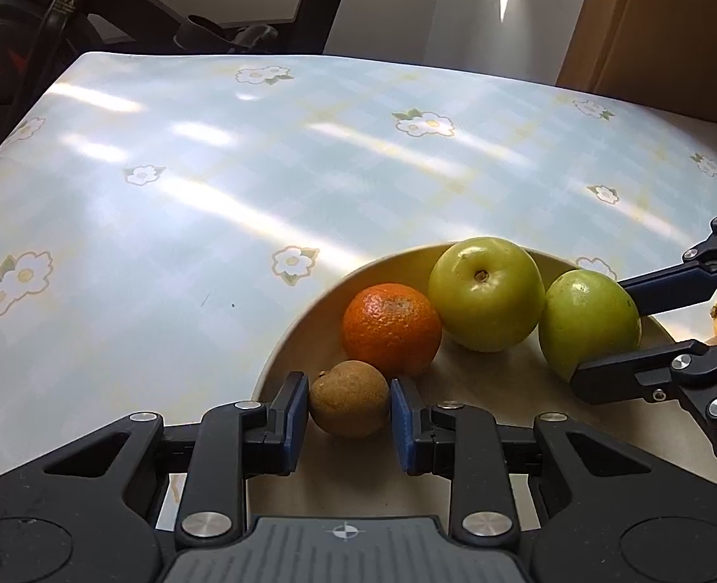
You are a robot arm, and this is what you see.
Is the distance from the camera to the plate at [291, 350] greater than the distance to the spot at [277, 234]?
No

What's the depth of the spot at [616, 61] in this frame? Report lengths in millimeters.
429 millimeters

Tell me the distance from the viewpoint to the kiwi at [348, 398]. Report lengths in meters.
0.15 meters

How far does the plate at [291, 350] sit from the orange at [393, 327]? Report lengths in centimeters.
4 centimeters

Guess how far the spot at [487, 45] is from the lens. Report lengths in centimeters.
71 centimeters

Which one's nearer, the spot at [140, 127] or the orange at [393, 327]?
The orange at [393, 327]

